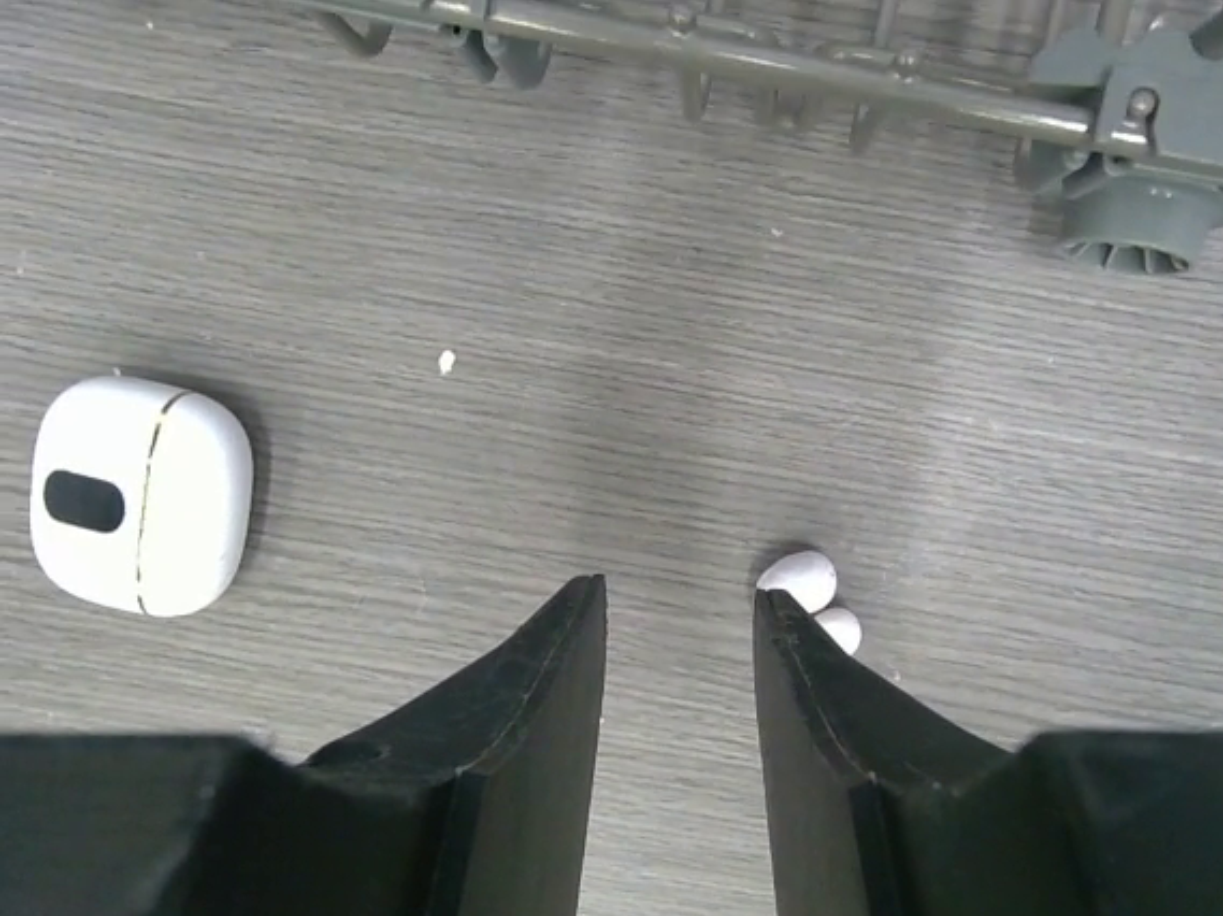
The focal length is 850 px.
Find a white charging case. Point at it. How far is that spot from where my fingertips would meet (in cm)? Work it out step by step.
Where the fingertips would meet: at (675, 612), depth ≈ 14.9 cm
White charging case: at (140, 499), depth ≈ 18.2 cm
Ahead = object depth - fingertip depth = 18.2 - 14.9 = 3.3 cm
Right of the fingertips ≈ -11.7 cm
Down from the fingertips ≈ -2.0 cm
Distance = √(ahead² + right² + down²) = √(3.3² + (-11.7)² + (-2.0)²) = 12.3 cm
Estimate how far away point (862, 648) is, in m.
0.210
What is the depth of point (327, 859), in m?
0.043
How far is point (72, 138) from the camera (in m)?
0.190
